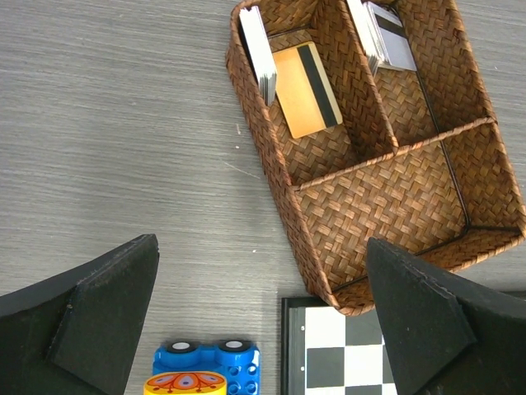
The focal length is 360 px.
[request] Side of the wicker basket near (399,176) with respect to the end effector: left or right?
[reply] Right, as far as I can tell.
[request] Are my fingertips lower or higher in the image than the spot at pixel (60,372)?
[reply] The fingertips are higher in the image.
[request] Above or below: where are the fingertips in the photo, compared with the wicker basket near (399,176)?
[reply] In the photo, the fingertips are below the wicker basket near (399,176).
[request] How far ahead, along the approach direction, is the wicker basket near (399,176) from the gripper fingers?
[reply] That'd be 17.3cm.
